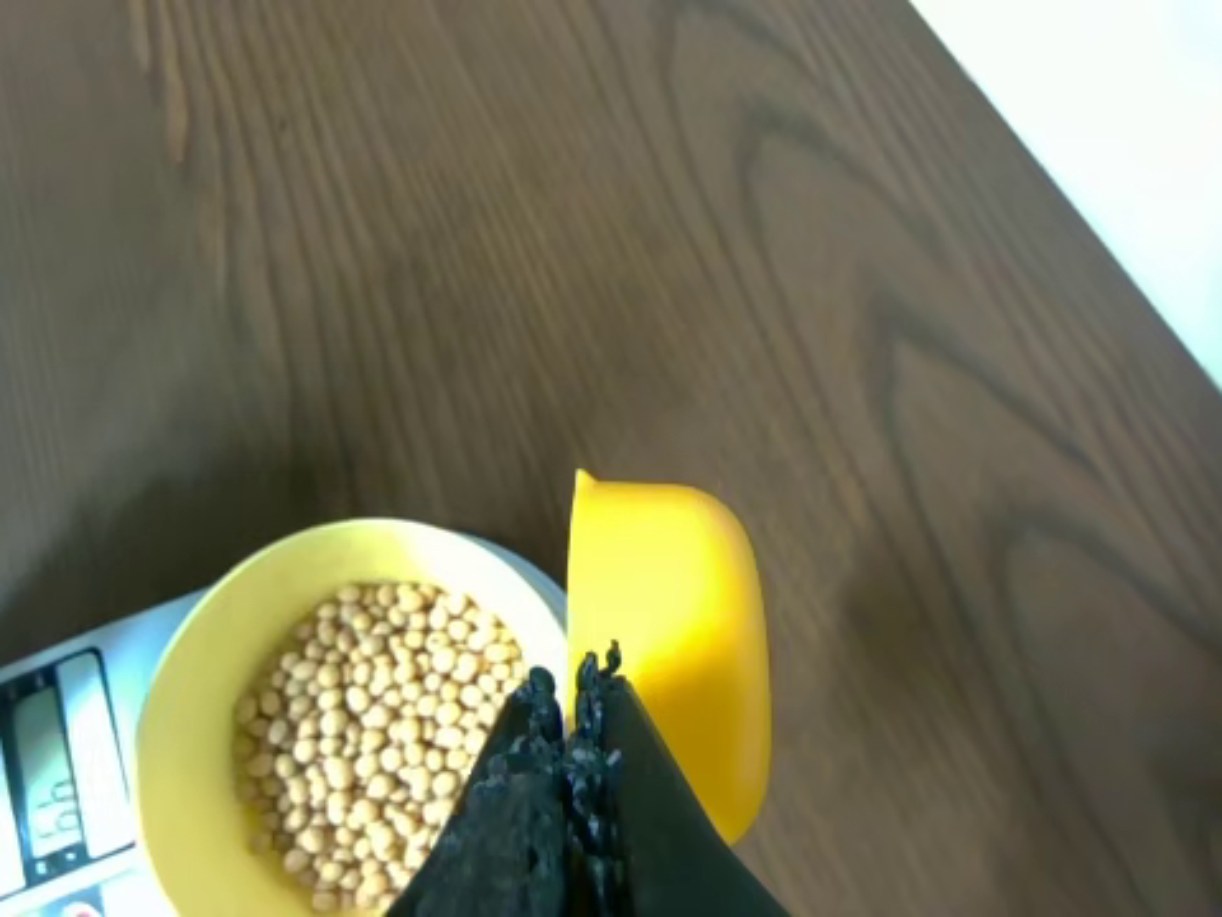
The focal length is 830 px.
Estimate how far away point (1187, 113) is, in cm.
30.1
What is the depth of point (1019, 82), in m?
0.364
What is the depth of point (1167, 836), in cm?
27.8
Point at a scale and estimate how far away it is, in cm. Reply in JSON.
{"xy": [47, 714], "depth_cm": 28.4}
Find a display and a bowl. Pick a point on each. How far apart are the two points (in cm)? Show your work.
Display: pixel (52, 818), depth ~ 27.3 cm
Bowl: pixel (222, 880), depth ~ 22.5 cm
Offset in the image plane ~ 7.6 cm
Depth offset = 27.3 - 22.5 = 4.8 cm
Distance = sqrt(offset in the image plane**2 + depth offset**2) = sqrt(7.6**2 + 4.8**2) = 9.0 cm
